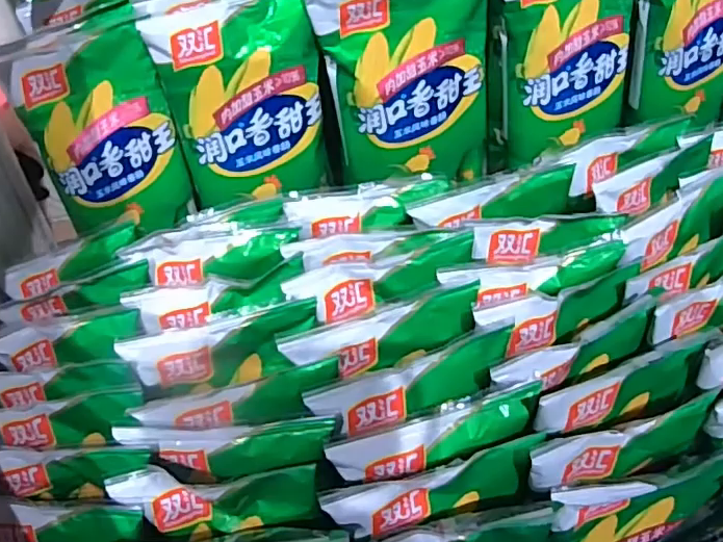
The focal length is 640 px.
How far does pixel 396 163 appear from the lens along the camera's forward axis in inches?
16.76

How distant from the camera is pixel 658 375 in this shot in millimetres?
309

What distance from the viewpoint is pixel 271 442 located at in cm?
29.8

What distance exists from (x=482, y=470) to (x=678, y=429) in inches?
4.08

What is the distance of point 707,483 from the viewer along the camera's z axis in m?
0.280

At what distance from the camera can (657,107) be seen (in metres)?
0.418

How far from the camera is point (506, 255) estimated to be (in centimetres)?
37.9

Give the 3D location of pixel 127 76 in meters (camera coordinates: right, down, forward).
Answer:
(-0.141, -0.119, 0.362)

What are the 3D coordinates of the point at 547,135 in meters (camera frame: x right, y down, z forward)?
(0.130, -0.090, 0.421)

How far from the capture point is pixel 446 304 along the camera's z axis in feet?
1.116

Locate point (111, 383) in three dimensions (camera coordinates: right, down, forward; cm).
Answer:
(-13.3, 6.3, 32.5)

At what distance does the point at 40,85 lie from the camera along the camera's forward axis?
34.9 cm

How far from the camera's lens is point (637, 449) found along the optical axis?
0.947ft
